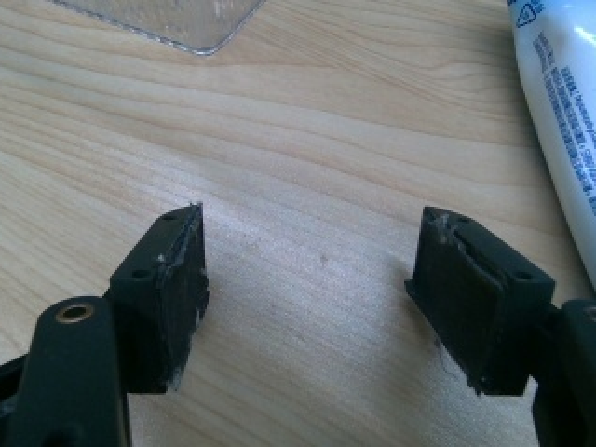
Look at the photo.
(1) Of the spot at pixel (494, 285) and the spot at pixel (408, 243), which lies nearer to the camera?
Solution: The spot at pixel (494, 285).
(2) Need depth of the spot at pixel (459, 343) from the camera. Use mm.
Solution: 80 mm.
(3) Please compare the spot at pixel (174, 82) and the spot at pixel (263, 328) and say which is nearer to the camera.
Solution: The spot at pixel (263, 328).
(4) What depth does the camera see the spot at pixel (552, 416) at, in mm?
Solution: 66 mm.
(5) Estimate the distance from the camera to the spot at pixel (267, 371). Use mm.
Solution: 97 mm.
